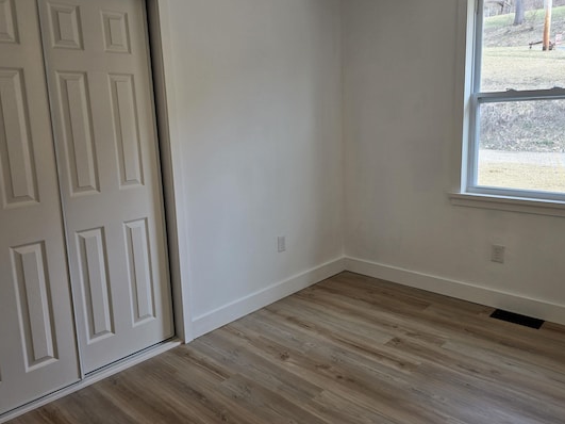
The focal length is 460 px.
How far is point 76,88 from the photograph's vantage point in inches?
93.7

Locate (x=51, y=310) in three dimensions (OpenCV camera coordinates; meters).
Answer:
(-1.18, 0.50, 2.39)

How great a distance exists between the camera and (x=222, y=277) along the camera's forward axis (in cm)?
314

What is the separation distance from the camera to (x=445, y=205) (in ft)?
11.1

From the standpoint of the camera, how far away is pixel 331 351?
9.10 ft

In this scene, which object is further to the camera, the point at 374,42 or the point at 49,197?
the point at 374,42

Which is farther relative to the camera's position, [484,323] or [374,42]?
[374,42]

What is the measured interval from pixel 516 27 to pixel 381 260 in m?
2.00

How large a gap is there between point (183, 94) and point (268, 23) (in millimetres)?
904

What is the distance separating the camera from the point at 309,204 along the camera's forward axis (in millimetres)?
3727

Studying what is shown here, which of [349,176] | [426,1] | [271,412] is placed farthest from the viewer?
[349,176]

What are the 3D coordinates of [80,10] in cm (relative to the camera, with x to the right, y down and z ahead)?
(-103, -103, 235)

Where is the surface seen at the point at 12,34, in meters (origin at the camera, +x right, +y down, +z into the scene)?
(-1.24, -0.82, 2.13)

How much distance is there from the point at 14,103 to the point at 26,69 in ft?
0.56

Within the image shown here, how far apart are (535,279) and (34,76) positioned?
320 centimetres

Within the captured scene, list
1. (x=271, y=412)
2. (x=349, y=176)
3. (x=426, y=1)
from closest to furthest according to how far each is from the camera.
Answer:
(x=271, y=412)
(x=426, y=1)
(x=349, y=176)

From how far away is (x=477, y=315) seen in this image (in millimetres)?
3124

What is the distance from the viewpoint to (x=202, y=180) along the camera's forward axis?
2928 millimetres

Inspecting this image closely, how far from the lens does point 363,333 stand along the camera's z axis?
296cm

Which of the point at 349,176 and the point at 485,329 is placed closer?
the point at 485,329

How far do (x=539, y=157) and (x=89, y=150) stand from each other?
277 centimetres

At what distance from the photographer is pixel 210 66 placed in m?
2.88

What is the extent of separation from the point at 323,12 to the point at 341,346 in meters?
2.53
